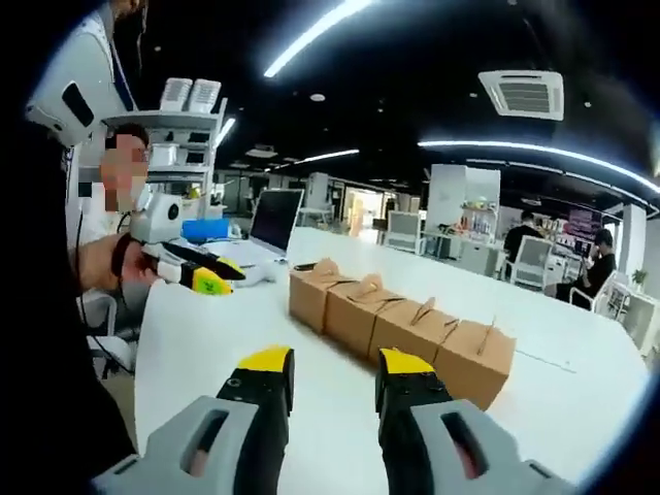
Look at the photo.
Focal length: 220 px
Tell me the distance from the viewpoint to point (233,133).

I'd estimate 4165 millimeters.

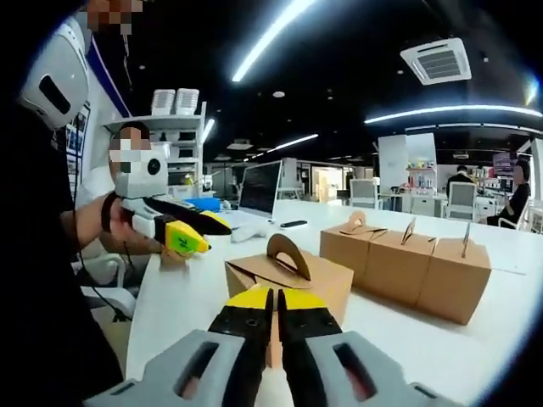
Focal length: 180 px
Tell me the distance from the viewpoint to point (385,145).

I'd estimate 4393 millimeters.

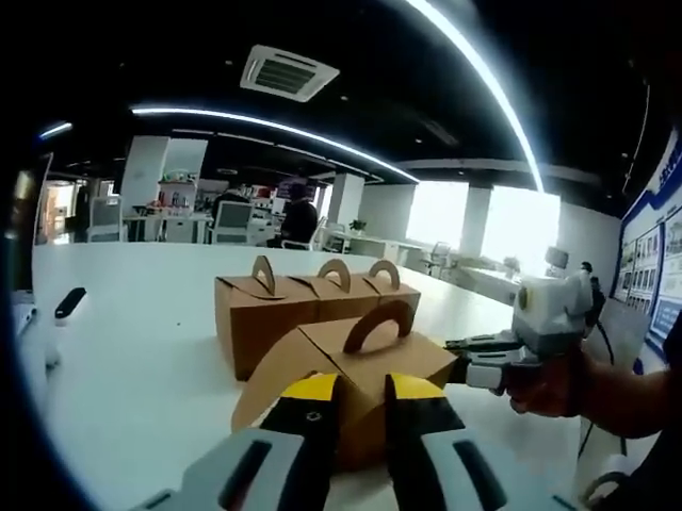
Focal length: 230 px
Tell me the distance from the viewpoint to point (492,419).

I'd estimate 179 millimeters.

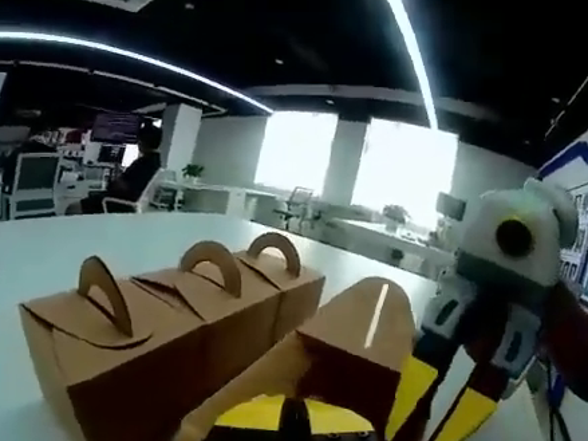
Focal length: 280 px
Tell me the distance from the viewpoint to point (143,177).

I'd estimate 1972 millimeters.

